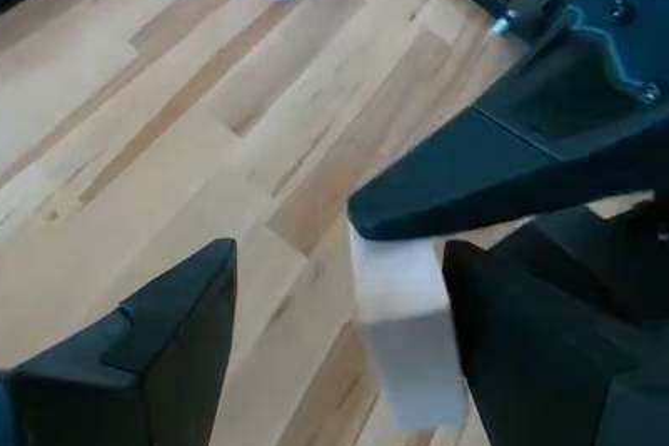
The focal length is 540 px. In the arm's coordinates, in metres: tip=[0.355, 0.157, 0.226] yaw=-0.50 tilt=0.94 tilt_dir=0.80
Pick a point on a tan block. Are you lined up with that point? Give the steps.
Tan block: pixel (404, 328)
Spot straight below the gripper: (348, 268)
Offset right in the image ~ 0.005 m
Offset up in the image ~ -0.014 m
Image right, in the arm's axes = (cos(yaw), sin(yaw)) = (cos(-0.50), sin(-0.50)) = (0.878, -0.479)
Image up, in the arm's axes = (-sin(yaw), cos(yaw)) = (0.479, 0.878)
Move = offset right * image right + offset up * image up = 0.005 * (0.878, -0.479) + (-0.014) * (0.479, 0.878) = (-0.002, -0.015) m
Goal = tip + move = (0.355, 0.157) + (-0.002, -0.015) = (0.353, 0.142) m
Length of the move = sqrt((-0.002)**2 + (-0.015)**2) = 0.015 m
Lined up (within 0.02 m)? 0.015 < 0.02, so yes
